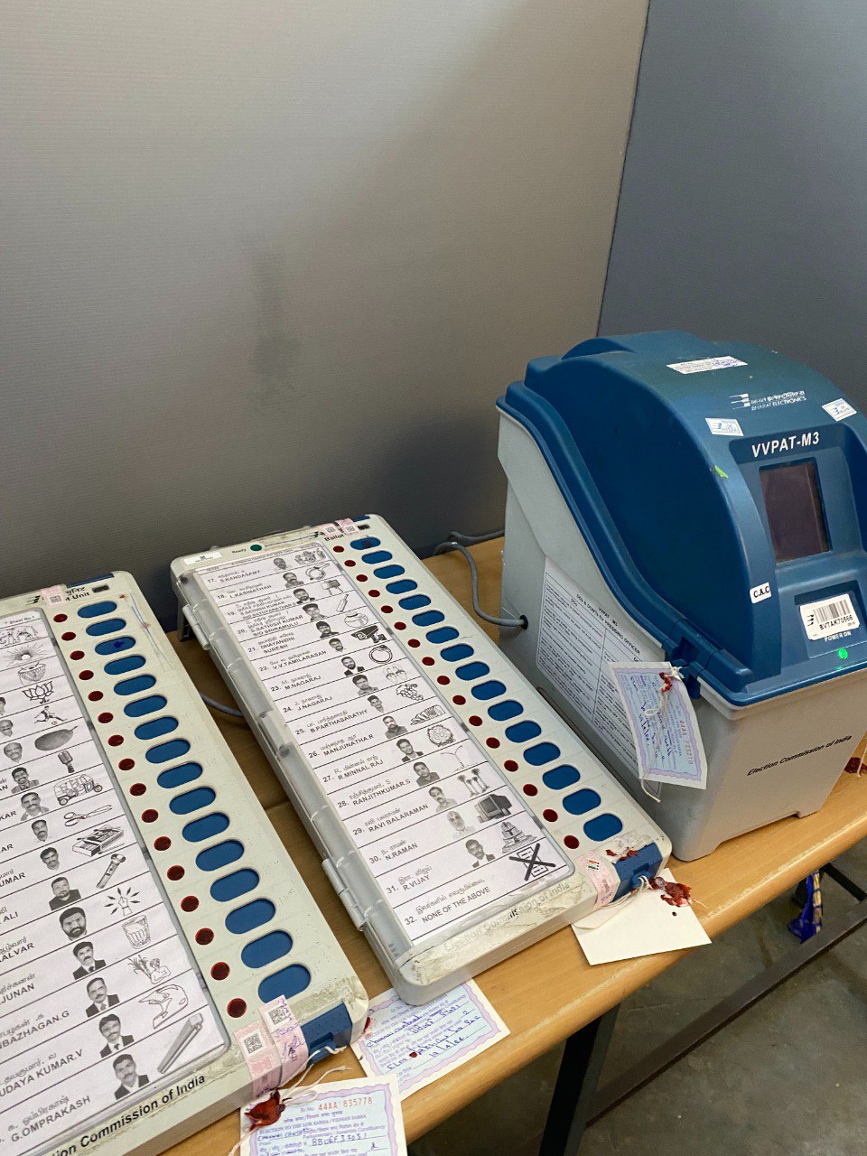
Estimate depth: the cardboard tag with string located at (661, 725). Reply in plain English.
About 34 inches.
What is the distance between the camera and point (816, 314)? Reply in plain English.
Roughly 45 inches.
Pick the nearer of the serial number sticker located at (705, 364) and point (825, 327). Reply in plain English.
The serial number sticker located at (705, 364) is nearer.
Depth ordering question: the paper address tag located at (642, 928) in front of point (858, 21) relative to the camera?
Yes
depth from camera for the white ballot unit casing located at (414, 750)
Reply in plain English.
Looks like 36 inches.
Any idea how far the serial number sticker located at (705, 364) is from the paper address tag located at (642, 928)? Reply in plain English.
Roughly 17 inches in a straight line.
